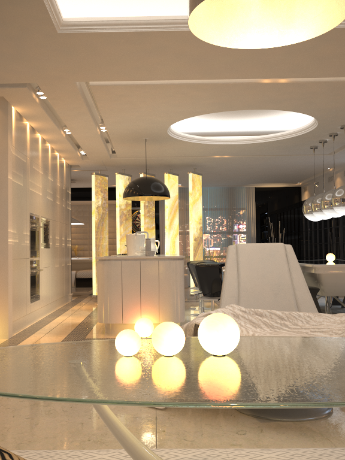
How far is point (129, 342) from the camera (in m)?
1.783
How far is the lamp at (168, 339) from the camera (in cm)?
182.7
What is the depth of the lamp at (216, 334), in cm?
182.4
